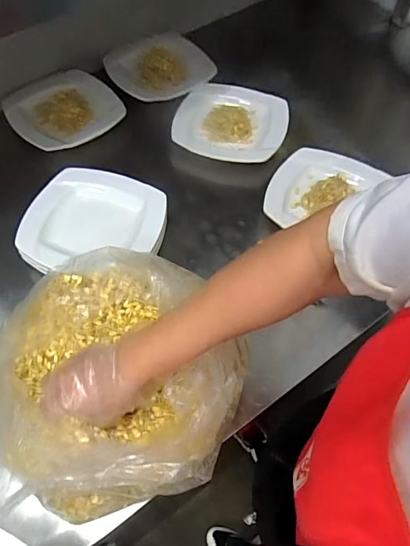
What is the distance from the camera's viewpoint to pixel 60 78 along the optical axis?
0.804 meters

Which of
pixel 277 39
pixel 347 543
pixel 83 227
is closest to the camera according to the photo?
pixel 347 543

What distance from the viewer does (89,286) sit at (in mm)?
518

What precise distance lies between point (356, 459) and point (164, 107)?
2.415ft

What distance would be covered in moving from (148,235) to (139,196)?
64 mm

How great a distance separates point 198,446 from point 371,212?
9.96 inches

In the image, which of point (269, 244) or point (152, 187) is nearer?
point (269, 244)

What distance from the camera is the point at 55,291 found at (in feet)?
1.653

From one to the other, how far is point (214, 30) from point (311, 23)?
0.668 ft

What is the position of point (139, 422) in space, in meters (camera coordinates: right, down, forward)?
(-0.078, 0.178, 0.453)

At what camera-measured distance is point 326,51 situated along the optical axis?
39.04 inches

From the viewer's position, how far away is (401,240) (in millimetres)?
295

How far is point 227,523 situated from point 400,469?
1010 mm

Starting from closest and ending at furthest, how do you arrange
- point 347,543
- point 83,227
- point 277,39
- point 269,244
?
point 347,543 < point 269,244 < point 83,227 < point 277,39

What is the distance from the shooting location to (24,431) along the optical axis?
383 millimetres

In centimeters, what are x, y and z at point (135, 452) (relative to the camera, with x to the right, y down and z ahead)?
(-7.0, 18.2, 38.1)

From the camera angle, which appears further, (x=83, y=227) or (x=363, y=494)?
(x=83, y=227)

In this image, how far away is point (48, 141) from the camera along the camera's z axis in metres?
0.744

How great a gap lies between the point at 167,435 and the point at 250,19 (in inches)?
35.01

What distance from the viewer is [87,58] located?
86.8 cm

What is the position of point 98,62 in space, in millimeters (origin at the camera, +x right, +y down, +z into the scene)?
(-209, -387, 861)

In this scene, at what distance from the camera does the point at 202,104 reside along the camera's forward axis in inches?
32.39

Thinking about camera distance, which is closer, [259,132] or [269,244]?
[269,244]
